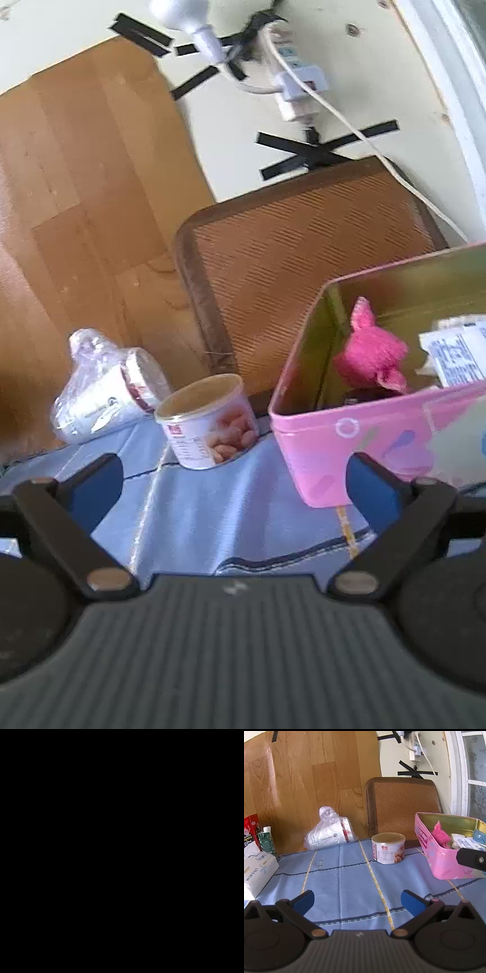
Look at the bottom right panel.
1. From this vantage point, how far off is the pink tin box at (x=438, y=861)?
~249 millimeters
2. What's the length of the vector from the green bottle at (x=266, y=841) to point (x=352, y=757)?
~433 millimeters
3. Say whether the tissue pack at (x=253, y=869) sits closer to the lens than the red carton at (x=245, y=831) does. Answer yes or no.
yes
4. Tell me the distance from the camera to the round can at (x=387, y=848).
~315 millimeters
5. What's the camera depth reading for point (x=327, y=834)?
~446 millimeters
